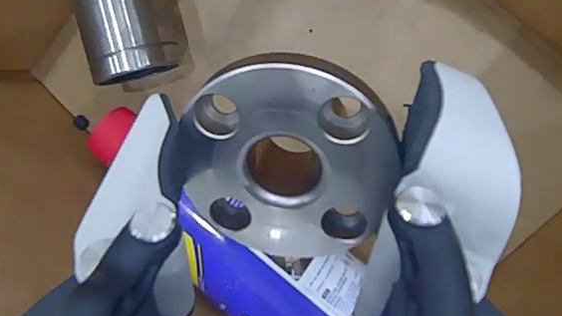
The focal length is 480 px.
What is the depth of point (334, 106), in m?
0.115
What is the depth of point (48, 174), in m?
0.249
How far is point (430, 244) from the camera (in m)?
0.078
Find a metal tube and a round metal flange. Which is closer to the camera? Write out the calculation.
Metal tube: pixel (127, 30), depth ≈ 25.1 cm
Round metal flange: pixel (299, 125), depth ≈ 11.4 cm
Comparison: 11.4 < 25.1
Answer: round metal flange
